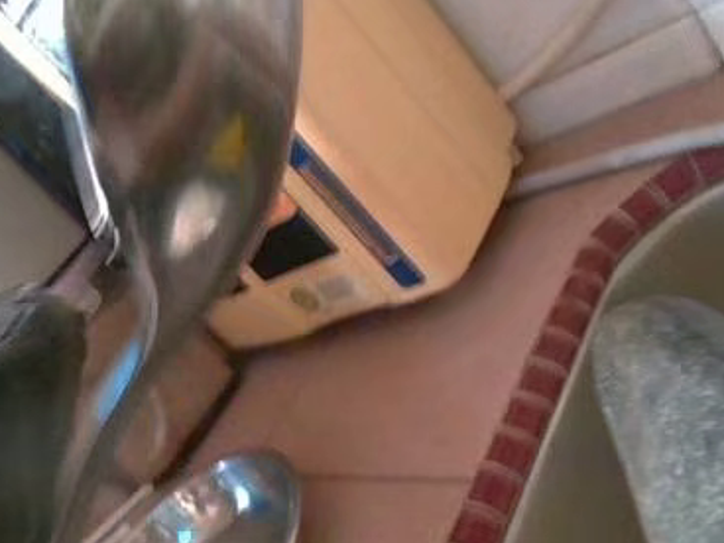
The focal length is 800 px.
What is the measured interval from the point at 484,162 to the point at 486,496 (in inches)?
7.68

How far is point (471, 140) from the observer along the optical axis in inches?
17.33

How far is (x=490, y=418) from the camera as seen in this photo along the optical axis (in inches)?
13.78

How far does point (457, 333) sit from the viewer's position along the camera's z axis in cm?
41.7

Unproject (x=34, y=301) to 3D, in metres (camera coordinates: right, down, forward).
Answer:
(-0.038, 0.004, 0.090)

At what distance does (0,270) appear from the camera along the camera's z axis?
1.634 ft

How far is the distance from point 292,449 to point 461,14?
0.902ft

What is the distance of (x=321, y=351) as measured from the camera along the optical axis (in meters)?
0.51

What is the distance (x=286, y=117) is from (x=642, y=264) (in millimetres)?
329

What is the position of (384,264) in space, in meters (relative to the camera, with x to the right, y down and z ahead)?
(0.011, -0.003, 0.416)

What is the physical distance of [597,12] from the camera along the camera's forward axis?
1.443 feet

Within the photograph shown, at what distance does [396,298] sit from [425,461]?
0.10 m

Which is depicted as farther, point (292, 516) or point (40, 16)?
point (40, 16)

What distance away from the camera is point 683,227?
0.38 metres

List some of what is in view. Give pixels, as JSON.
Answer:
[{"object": "spoon bowl", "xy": [180, 26]}]

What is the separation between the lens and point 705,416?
7.8cm

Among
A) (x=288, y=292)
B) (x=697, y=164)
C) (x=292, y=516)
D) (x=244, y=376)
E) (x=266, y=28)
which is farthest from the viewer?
(x=244, y=376)

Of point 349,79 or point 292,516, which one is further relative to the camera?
point 349,79
